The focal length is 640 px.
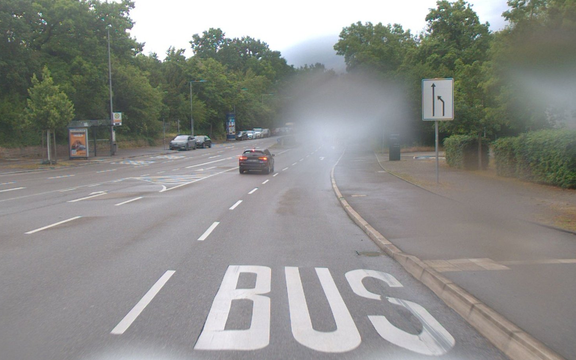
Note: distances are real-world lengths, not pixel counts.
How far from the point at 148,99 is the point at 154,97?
1.44 metres

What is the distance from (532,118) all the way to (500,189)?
15.3 ft

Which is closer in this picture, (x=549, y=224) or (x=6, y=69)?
(x=549, y=224)

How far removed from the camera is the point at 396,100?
209ft

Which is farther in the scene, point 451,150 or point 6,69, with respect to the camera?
point 6,69

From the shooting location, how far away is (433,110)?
86.1 ft

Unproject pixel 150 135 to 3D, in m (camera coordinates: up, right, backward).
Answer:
(5.04, -16.53, -76.09)

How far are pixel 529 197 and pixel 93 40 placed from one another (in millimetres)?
42971

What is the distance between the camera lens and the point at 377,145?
75.3 m

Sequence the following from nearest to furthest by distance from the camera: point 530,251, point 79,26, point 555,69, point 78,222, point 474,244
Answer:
point 530,251 → point 474,244 → point 78,222 → point 555,69 → point 79,26

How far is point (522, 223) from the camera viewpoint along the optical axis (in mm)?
13149

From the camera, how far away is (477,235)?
38.0 feet

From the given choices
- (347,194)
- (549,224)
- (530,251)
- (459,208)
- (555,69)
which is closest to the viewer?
(530,251)

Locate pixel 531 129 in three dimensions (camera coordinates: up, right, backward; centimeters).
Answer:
(198, 1008, -2653)

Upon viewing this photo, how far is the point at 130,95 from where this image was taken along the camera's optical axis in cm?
7002

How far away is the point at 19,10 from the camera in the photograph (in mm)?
48546

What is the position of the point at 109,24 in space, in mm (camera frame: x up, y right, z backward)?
(12943, -15557, -54778)

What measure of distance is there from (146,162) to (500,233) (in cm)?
3930

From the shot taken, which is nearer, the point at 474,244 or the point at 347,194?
the point at 474,244

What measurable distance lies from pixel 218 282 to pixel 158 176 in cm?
2632

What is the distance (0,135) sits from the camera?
45885 millimetres

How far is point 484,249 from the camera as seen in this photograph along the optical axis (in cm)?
963

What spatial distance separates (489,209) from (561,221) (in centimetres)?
399
